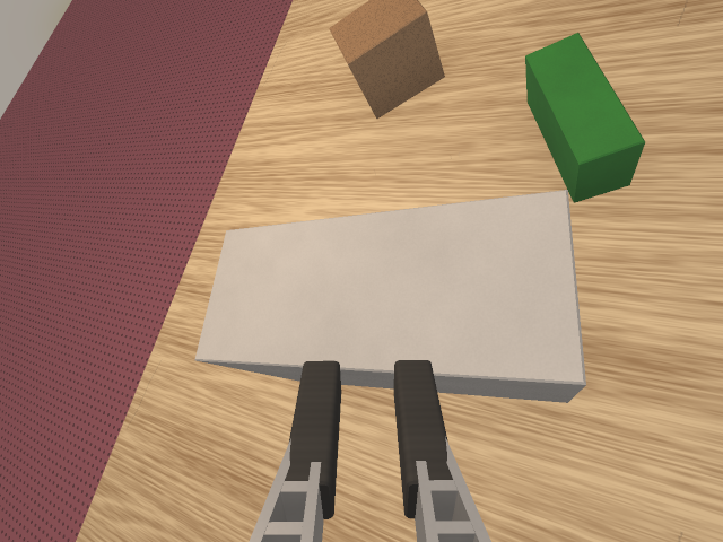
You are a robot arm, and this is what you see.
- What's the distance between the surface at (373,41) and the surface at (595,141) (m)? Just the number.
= 0.168
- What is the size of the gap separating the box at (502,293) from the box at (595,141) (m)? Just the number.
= 0.049
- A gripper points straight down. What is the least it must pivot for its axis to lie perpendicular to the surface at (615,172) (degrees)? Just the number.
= 90
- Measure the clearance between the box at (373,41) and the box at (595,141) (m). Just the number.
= 0.074
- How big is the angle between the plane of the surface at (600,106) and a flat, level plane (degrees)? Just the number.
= 0
